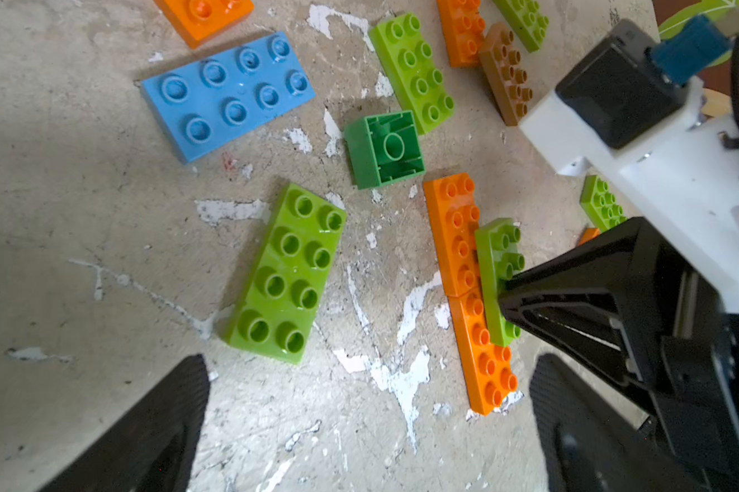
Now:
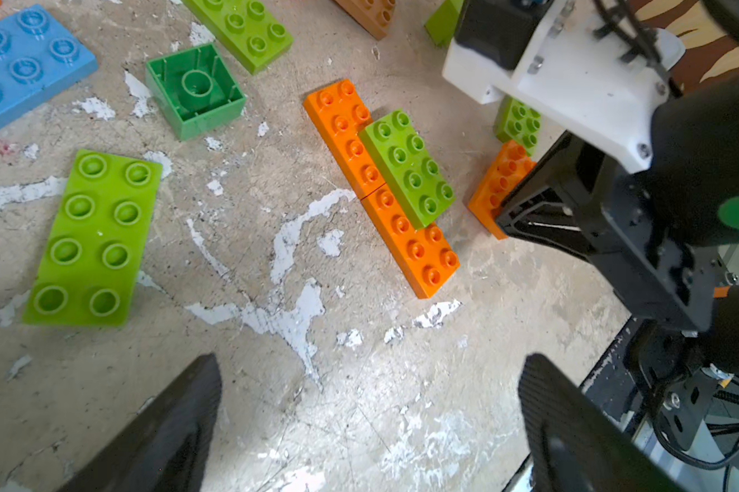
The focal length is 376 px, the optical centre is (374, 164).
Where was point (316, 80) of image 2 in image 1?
[457, 152]
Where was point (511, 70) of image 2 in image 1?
moved
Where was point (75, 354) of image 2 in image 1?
[250, 378]
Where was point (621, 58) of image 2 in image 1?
moved
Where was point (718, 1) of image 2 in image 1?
moved
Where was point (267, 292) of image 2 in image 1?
[392, 352]
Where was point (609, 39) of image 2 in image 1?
moved
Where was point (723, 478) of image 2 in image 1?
out of view
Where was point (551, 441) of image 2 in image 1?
on the gripper
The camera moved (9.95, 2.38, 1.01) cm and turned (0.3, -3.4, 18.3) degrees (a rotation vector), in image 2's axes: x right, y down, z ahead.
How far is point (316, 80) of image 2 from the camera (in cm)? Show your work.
In image 1: (457, 152)
Lens distortion: small
Without the rotation = (457, 152) rotated by (-0.3, 3.4, -18.3) degrees = (473, 124)
Parallax in x = 473 − 316 = 157 px
Pixels from centre = 473 − 374 = 99 px
Depth = (focal length × move right − pixels from centre × move ahead) ÷ parallax = (376 × 9.95 − 99 × 1.01) ÷ 157 = (3741.2 − 99.99) ÷ 157 = 3641.21 ÷ 157 = 23.2 cm
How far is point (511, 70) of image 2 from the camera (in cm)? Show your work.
In image 1: it moved, so can't triangulate
Depth ≈ 16.1 cm
